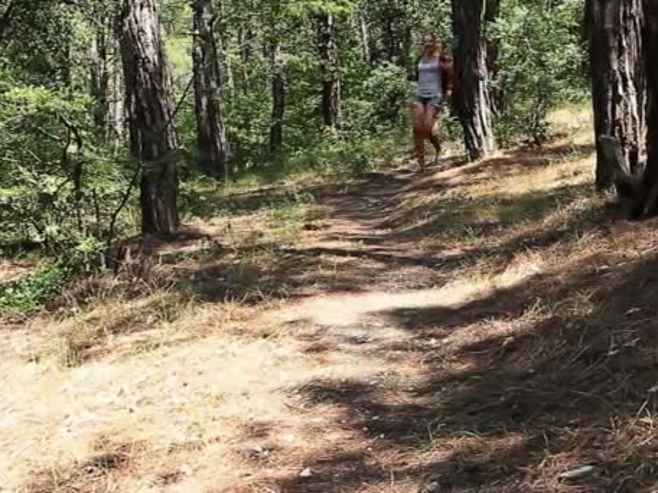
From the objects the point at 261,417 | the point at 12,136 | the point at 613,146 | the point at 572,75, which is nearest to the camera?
the point at 261,417

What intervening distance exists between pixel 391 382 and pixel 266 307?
1.81 meters

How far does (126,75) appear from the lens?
8933 millimetres

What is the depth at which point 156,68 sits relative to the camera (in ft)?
29.1

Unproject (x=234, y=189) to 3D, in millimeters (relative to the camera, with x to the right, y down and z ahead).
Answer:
(-1731, -1045, 15996)

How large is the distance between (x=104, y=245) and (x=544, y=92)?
6.33 metres

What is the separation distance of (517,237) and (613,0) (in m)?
2.19

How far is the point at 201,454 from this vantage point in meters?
3.96

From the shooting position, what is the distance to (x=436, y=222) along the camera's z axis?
8.48 metres

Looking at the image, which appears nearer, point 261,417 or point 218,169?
point 261,417

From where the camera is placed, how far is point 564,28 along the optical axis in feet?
40.9

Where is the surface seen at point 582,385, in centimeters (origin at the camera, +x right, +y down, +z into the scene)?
(114, 63, 388)

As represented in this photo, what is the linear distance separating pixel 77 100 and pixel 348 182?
6.14 meters

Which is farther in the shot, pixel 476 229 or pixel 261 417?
pixel 476 229

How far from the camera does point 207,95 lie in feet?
60.2

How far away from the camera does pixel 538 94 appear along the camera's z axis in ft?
37.3

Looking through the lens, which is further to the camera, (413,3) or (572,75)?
(413,3)

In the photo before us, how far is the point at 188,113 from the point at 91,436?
28398 mm

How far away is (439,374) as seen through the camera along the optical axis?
4.59 meters

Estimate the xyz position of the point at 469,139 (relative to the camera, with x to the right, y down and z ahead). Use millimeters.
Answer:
(1875, -1433, 11509)

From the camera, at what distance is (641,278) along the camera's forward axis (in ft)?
15.5

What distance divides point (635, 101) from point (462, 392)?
414 centimetres

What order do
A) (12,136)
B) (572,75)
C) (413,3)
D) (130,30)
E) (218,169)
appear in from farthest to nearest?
(413,3) > (218,169) > (572,75) > (12,136) > (130,30)
